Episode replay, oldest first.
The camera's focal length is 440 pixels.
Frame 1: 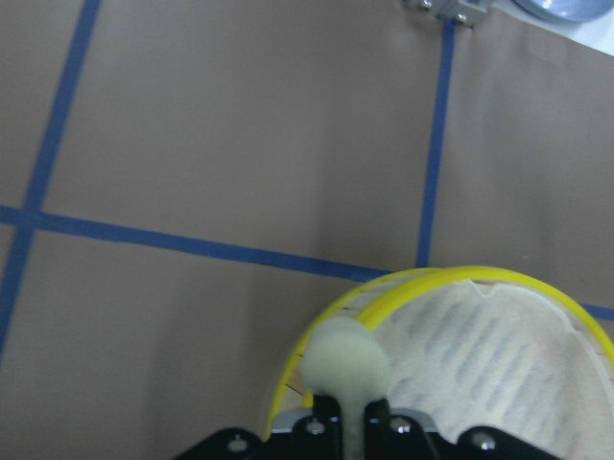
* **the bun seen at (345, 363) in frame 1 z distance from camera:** 0.134 m
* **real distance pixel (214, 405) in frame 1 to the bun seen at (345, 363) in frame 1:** 0.151 m
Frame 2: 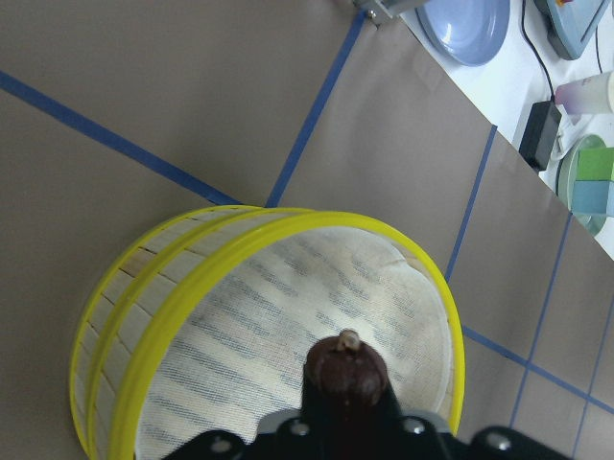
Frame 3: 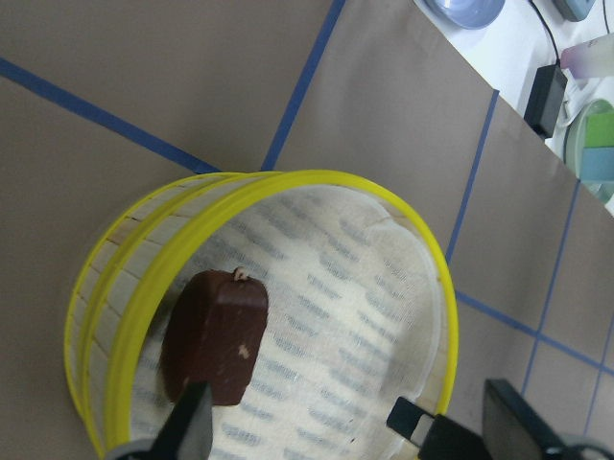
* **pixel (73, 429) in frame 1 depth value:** 0.233 m
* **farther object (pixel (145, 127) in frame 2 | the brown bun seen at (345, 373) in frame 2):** pixel (145, 127) in frame 2
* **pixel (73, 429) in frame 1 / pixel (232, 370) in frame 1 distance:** 0.087 m
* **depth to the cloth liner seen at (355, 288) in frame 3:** 0.290 m
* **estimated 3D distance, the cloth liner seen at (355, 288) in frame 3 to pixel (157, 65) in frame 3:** 0.197 m
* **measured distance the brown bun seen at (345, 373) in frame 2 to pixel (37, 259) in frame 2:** 0.217 m
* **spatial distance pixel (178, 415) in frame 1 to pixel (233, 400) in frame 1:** 0.031 m
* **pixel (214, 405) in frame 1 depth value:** 0.255 m
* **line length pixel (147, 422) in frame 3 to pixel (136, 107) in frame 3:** 0.192 m
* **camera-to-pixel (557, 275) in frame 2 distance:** 0.653 m
